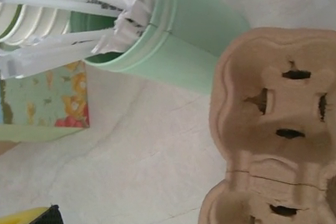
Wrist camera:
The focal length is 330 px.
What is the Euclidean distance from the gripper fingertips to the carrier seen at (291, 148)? 15.9 cm
